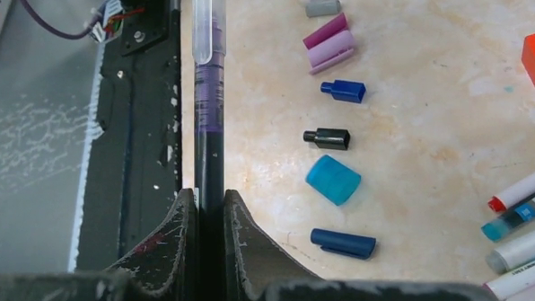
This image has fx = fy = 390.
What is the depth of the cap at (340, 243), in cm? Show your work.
True span ≈ 4.1 cm
Endpoints: (310, 238), (373, 249)
Span in pixels = √((373 - 310)² + (249 - 238)²) = 64 px
Distance = focal length · true span / span in pixels = 390 · 4.1 / 64 = 25.0 cm
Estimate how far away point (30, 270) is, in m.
0.401
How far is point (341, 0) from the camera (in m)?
0.358
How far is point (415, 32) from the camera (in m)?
0.305
